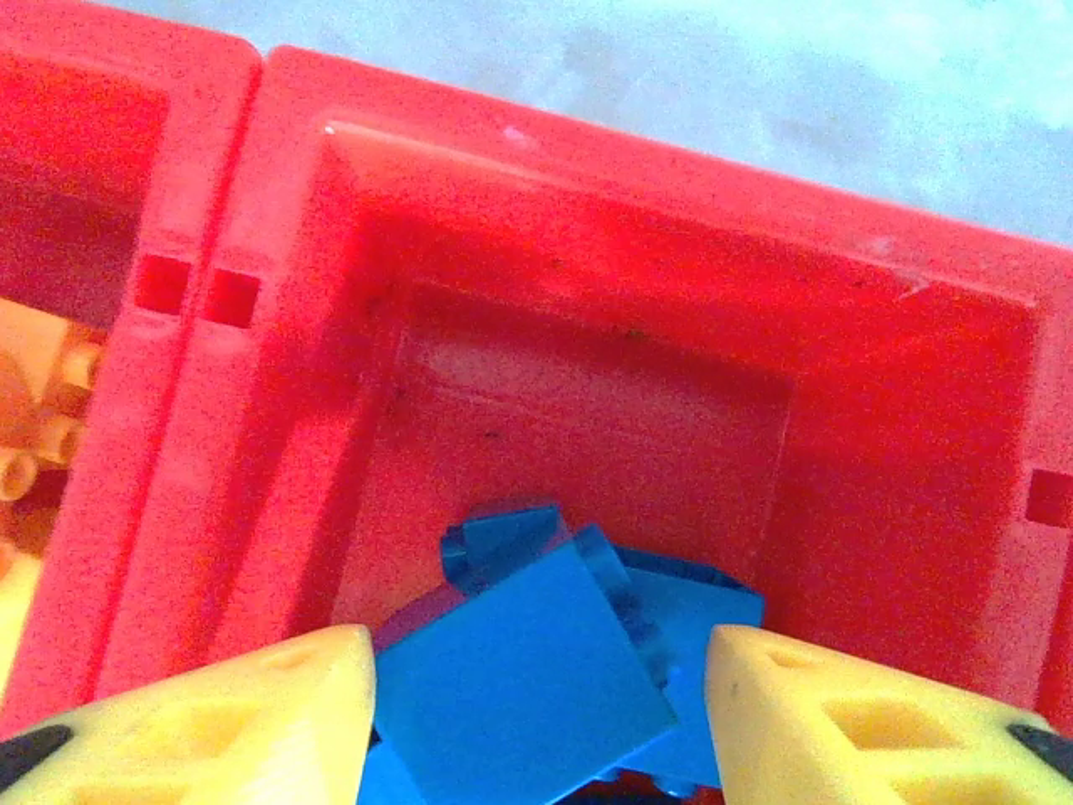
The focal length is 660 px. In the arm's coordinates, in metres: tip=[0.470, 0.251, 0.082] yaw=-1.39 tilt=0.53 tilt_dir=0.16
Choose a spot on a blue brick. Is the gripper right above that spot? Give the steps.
Blue brick: at (522, 680)
Going straight down, the gripper lands at: (541, 658)
Error right in the picture ≈ -0.003 m
Error up in the picture ≈ -0.001 m
Picture right, in the arm's axes = (cos(yaw), sin(yaw)) = (cos(-1.39), sin(-1.39)) = (0.180, -0.984)
Picture up, in the arm's axes = (-sin(yaw), cos(yaw)) = (0.984, 0.180)
Move = error right × picture right + error up × picture up = -0.003 × (0.180, -0.984) + (-0.001) × (0.984, 0.180) = (-0.002, 0.003) m
New position = tip + move = (0.470, 0.251) + (-0.002, 0.003) = (0.468, 0.254) m
Distance to move = √((-0.002)² + 0.003²) = 0.004 m
Lined up (within 0.02 m)? 0.004 < 0.02, so yes
